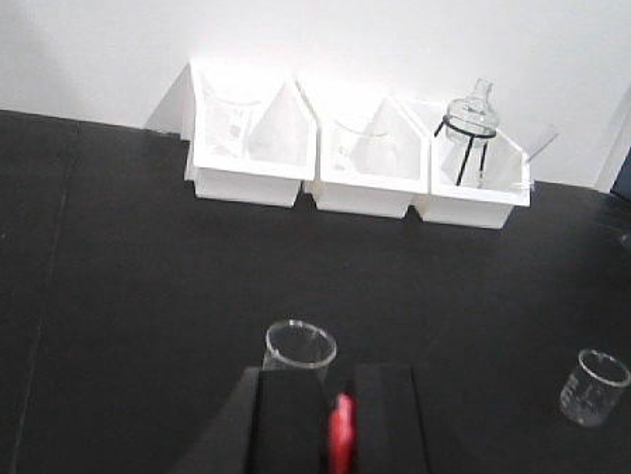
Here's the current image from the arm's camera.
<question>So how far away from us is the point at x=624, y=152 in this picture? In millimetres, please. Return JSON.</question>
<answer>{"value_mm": 1238}</answer>
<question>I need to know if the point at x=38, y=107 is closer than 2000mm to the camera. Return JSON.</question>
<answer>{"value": true}</answer>
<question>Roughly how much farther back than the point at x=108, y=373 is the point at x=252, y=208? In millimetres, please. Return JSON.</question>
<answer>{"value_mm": 311}</answer>
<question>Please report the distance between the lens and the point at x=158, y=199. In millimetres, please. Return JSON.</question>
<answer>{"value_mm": 858}</answer>
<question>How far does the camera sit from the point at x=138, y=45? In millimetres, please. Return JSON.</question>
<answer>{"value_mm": 980}</answer>
